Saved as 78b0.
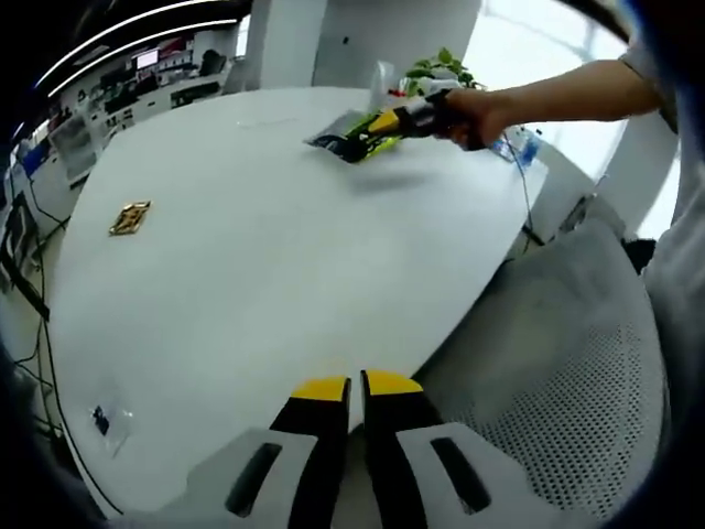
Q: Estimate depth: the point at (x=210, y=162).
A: About 12 inches
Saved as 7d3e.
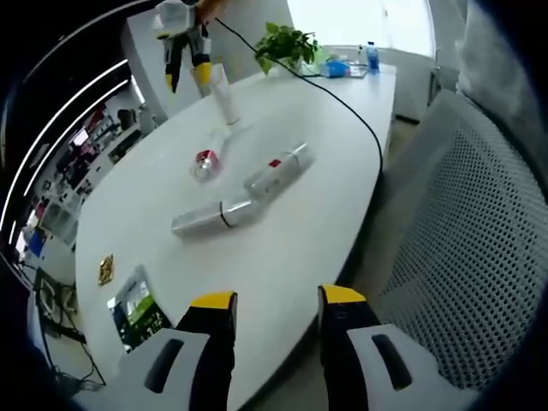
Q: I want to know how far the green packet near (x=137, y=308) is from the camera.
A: About 7 inches
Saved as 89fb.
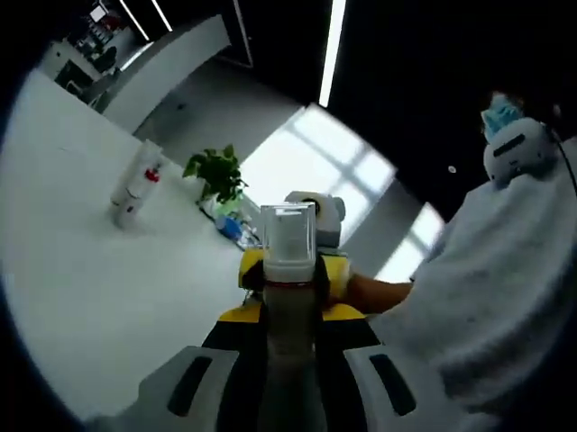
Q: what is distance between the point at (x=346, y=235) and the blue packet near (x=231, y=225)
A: About 75 inches
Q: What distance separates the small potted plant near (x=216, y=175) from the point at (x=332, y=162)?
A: About 76 inches
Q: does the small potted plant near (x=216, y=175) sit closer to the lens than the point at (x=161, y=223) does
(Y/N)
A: N
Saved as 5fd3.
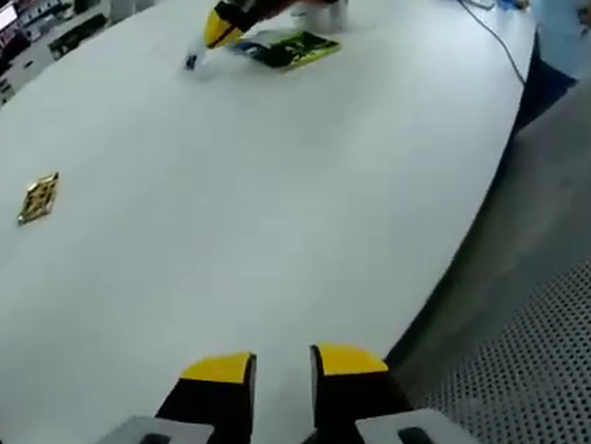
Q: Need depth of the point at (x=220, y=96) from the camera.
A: About 12 inches
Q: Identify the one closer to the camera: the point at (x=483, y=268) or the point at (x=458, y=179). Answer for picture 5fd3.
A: The point at (x=483, y=268)
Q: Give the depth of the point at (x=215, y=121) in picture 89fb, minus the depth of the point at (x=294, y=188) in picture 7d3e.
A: 89 inches
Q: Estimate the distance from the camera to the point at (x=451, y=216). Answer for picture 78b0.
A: About 13 inches
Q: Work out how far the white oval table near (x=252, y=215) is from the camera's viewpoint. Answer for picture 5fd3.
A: About 8 inches
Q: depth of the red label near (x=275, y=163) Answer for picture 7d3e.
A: About 10 inches
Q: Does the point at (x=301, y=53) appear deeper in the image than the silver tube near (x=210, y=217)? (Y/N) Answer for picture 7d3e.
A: Y
